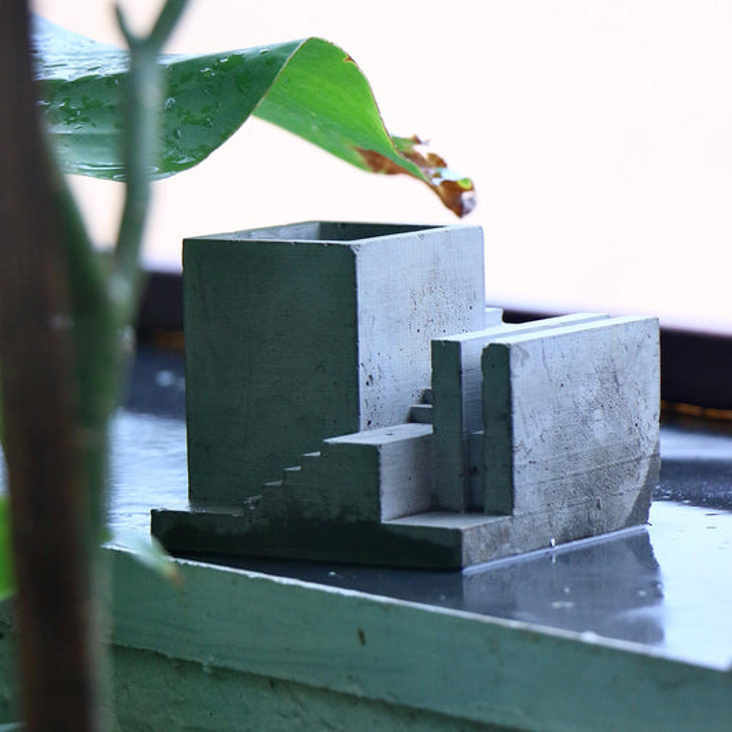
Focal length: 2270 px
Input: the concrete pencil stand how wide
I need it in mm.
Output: A grasp on the concrete pencil stand requires a jaw opening of about 88 millimetres.
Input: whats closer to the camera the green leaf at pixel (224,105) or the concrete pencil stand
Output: Of the green leaf at pixel (224,105) and the concrete pencil stand, the one in front from the camera's view is the green leaf.
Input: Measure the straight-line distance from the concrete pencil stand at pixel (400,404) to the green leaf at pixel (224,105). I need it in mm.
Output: Measured in 3D, the distance from the concrete pencil stand at pixel (400,404) to the green leaf at pixel (224,105) is 117 millimetres.
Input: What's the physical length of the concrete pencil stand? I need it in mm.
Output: The longest measurement of the concrete pencil stand is around 124 millimetres.
